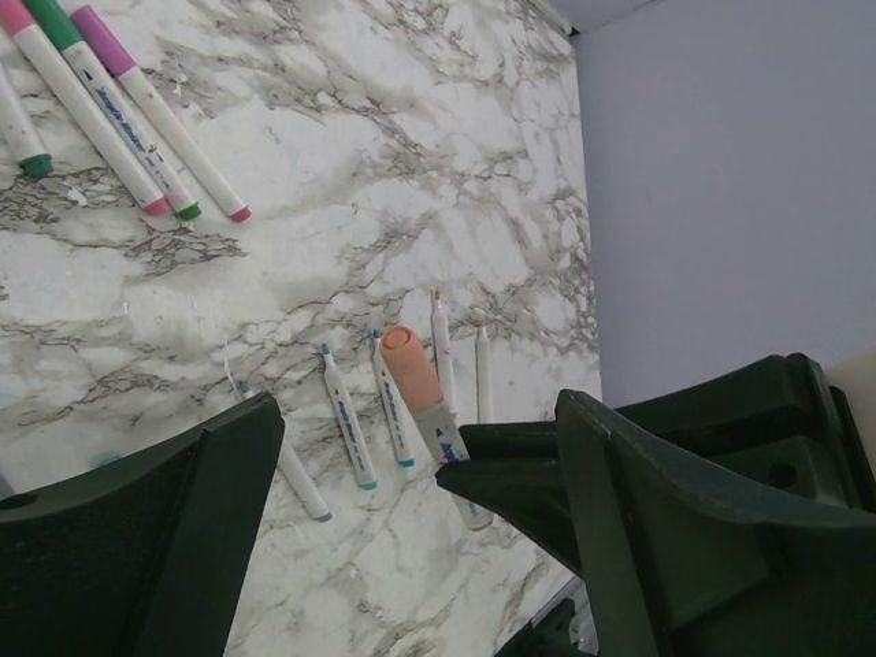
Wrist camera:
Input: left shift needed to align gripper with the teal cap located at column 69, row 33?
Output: Yes.
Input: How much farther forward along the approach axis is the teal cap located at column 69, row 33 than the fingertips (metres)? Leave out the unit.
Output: 0.188
